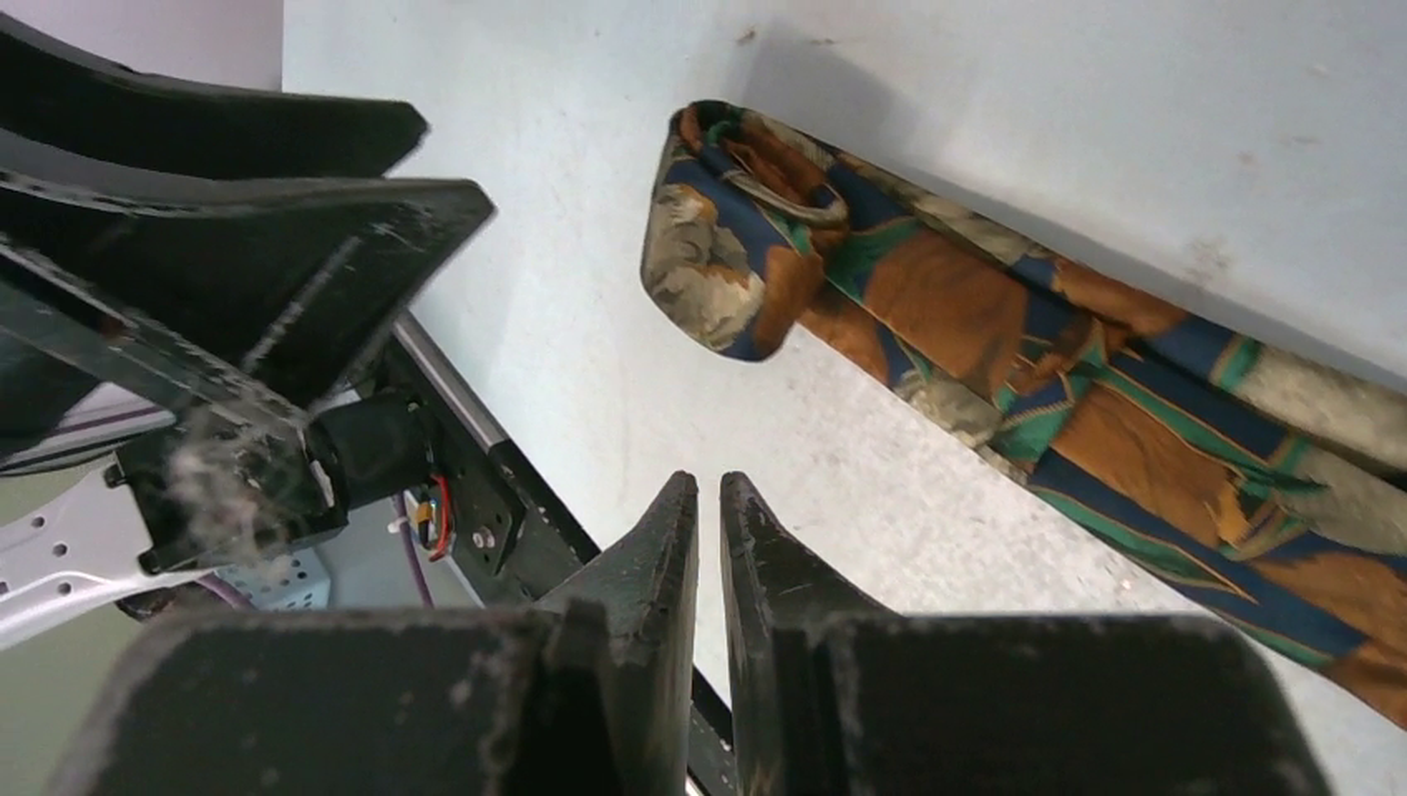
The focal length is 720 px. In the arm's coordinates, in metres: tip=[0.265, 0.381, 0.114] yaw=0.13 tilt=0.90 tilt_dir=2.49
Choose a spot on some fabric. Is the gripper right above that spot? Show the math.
Fabric: pixel (1198, 443)
Going straight down, the gripper lands at: (919, 387)
Offset right in the image ≈ 0.073 m
Offset up in the image ≈ 0.001 m
Image right, in the arm's axes = (cos(yaw), sin(yaw)) = (cos(0.13), sin(0.13)) = (0.992, 0.130)
Image up, in the arm's axes = (-sin(yaw), cos(yaw)) = (-0.130, 0.992)
Move = offset right × image right + offset up × image up = 0.073 × (0.992, 0.130) + 0.001 × (-0.130, 0.992) = (0.072, 0.010) m
New position = tip + move = (0.265, 0.381) + (0.072, 0.010) = (0.337, 0.391) m
Distance to move = √(0.072² + 0.010²) = 0.073 m
Lined up (within 0.02 m)? 0.073 ≥ 0.02, so no
